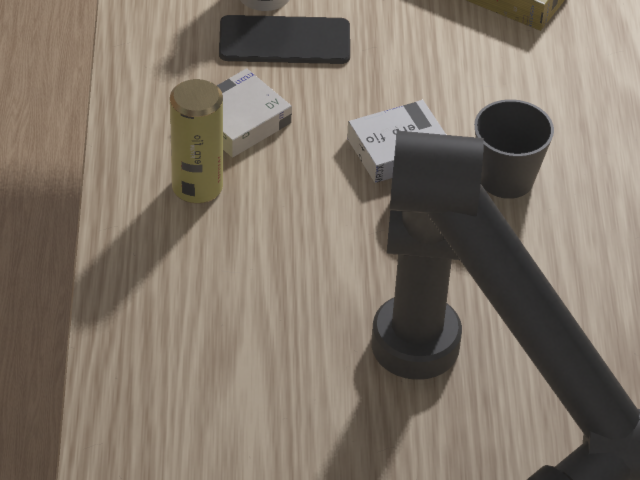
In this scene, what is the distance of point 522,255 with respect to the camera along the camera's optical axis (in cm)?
176.3

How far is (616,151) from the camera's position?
2265 millimetres

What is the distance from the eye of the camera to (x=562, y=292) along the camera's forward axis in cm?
212.9

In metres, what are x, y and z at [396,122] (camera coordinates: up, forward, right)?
(0.124, 2.244, 0.081)

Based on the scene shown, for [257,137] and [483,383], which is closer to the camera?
[483,383]

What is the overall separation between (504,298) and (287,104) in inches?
22.02

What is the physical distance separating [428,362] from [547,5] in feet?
1.746

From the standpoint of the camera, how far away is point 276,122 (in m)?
2.255

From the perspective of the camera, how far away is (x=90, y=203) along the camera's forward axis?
86.16 inches

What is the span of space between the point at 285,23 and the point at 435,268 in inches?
20.33

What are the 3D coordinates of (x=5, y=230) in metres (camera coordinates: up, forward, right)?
(0.015, 3.389, -0.501)

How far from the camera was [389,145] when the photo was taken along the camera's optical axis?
222.1cm

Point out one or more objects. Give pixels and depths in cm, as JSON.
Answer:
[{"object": "phone", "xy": [284, 39], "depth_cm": 235.2}, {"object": "box", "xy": [250, 112], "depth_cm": 224.7}]

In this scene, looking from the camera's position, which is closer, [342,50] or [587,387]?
[587,387]

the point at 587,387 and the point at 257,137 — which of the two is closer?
the point at 587,387

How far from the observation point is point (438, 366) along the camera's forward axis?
203.6cm

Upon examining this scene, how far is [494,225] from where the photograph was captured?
5.726 ft

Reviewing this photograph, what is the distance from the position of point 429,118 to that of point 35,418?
1.112 meters
